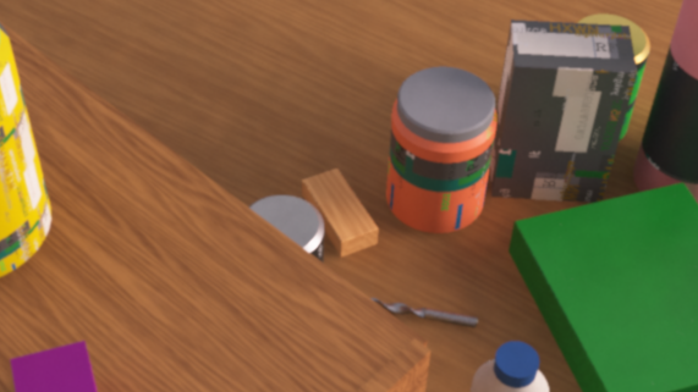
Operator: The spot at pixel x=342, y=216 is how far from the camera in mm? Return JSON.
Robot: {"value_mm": 1022}
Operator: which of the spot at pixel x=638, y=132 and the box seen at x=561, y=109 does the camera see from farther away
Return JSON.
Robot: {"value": "spot at pixel x=638, y=132"}
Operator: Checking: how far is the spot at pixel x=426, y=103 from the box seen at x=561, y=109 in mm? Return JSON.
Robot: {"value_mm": 117}
